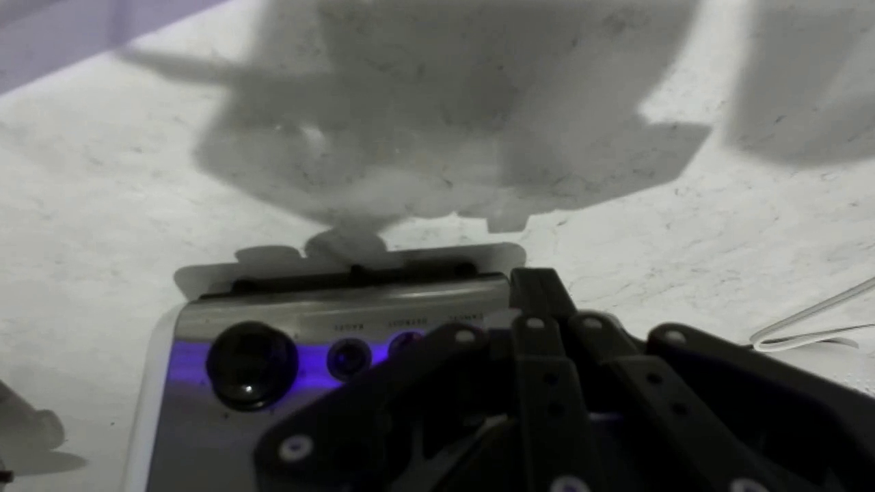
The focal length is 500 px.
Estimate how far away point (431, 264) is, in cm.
23.7
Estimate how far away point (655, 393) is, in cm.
9.3
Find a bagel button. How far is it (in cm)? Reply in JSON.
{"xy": [348, 359], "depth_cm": 18.6}
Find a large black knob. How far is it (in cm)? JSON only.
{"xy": [251, 365], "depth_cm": 16.8}
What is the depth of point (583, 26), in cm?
13.2
